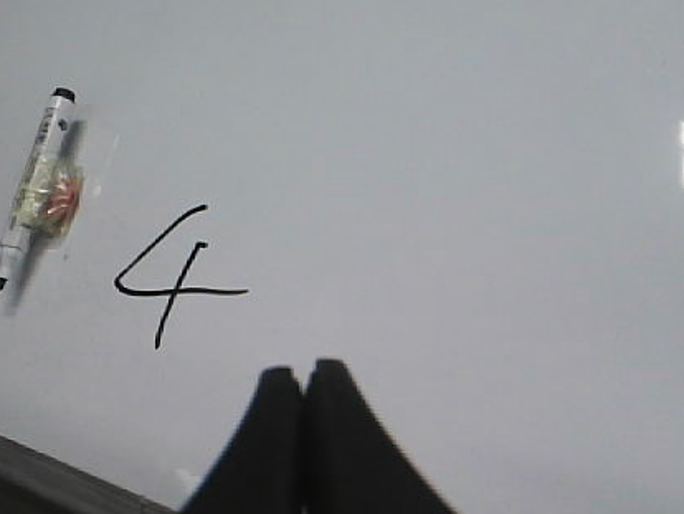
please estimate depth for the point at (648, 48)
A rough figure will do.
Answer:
approximately 35 cm
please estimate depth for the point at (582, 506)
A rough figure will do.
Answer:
approximately 29 cm
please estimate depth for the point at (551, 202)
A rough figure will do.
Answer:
approximately 34 cm
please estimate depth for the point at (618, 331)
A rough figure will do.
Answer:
approximately 31 cm
